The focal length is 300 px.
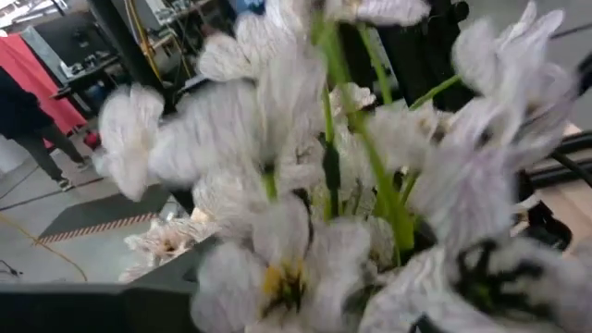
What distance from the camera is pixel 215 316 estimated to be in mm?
63

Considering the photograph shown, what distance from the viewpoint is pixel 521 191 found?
0.789 ft

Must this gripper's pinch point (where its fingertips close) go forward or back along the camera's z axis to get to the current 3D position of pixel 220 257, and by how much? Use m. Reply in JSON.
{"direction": "back", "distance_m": 0.040}

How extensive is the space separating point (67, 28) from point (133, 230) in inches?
86.20

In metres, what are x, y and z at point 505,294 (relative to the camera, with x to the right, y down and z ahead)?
(0.039, 0.024, 0.056)

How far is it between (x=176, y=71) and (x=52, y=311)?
424.9 cm

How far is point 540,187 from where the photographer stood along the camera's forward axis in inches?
16.89

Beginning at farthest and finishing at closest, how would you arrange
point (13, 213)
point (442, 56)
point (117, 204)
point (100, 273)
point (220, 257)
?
point (13, 213) → point (117, 204) → point (100, 273) → point (442, 56) → point (220, 257)

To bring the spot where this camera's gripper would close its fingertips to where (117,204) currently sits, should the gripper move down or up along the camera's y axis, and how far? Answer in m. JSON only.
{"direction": "down", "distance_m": 0.297}

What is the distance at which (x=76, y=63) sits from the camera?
2997 mm

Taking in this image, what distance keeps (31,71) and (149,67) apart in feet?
16.307

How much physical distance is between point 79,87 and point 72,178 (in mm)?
1101

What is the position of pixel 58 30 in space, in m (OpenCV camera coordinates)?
(-2.310, -1.341, 2.853)

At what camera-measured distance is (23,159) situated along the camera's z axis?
437.2 cm

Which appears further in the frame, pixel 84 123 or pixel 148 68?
pixel 84 123

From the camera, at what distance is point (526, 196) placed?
24.5cm

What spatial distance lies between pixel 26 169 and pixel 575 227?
5744 millimetres

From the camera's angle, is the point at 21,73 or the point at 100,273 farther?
the point at 21,73

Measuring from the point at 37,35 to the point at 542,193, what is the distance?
391.4 cm

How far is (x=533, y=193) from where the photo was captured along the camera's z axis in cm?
24.8

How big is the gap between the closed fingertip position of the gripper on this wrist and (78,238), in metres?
3.025

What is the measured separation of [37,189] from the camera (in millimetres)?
3577

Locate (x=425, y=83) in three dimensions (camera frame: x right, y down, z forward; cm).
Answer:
(9.2, -6.2, 21.6)

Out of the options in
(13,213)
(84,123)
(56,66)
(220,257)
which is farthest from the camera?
(84,123)

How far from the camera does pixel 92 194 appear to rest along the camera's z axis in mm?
3002

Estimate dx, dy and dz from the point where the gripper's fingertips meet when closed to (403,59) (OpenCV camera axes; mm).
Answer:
(67, -99, 109)

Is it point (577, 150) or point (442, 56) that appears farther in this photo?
point (577, 150)
